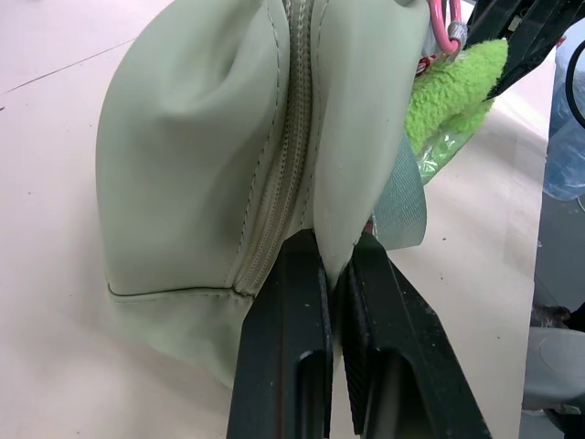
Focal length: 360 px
Seen from the camera, the zipper near x=279, y=175 lies at a depth of 95 millimetres.
The camera sees the spot at x=303, y=64 at a depth of 83 millimetres.
In terms of distance to the camera, between the spot at x=551, y=24 and the spot at x=38, y=229 the larger belongs to the spot at x=38, y=229.
From the camera, the spot at x=483, y=58 is more distant than the spot at x=377, y=256 by 46 millimetres.
